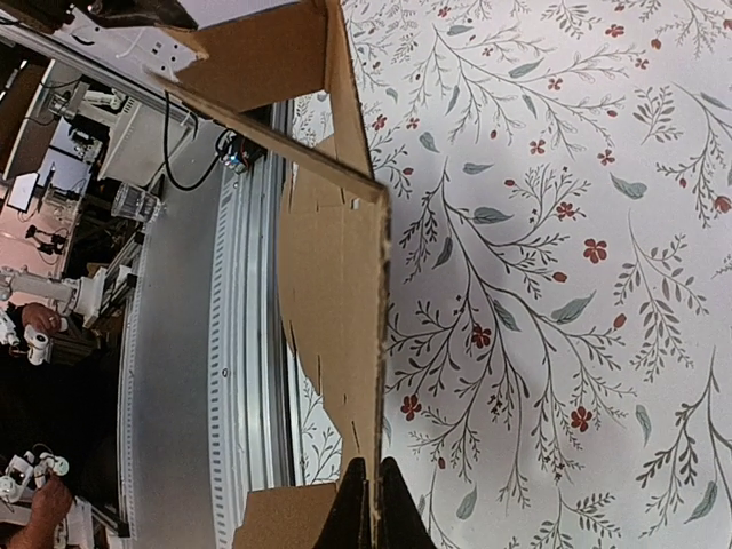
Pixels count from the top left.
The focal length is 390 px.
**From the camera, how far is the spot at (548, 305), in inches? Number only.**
9

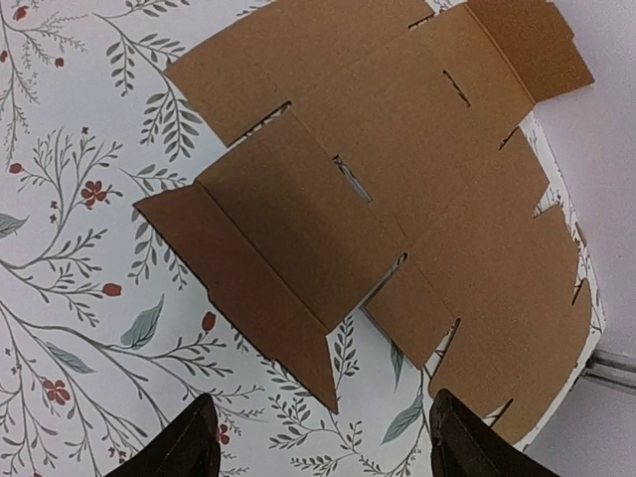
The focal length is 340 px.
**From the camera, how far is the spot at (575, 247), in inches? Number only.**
10

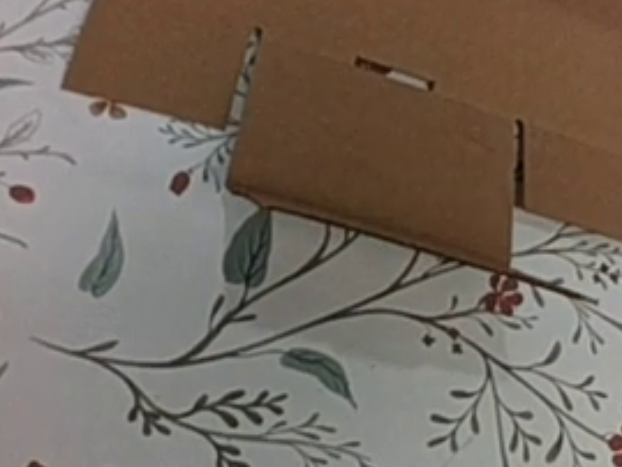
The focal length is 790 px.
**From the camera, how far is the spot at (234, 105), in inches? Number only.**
10

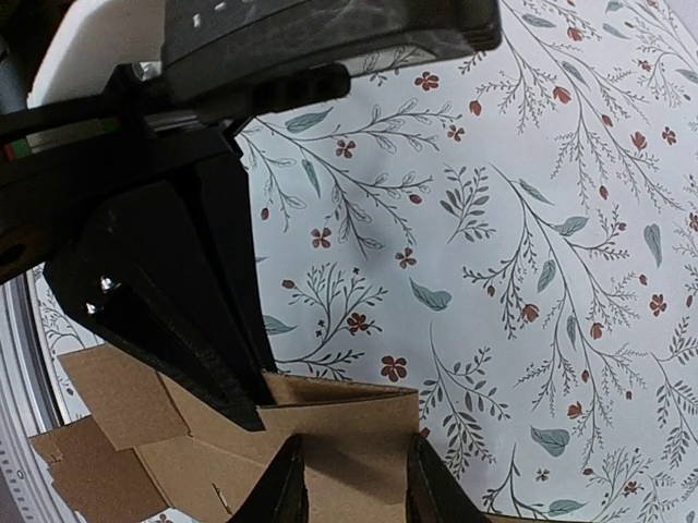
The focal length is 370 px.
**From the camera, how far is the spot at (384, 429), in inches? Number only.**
3

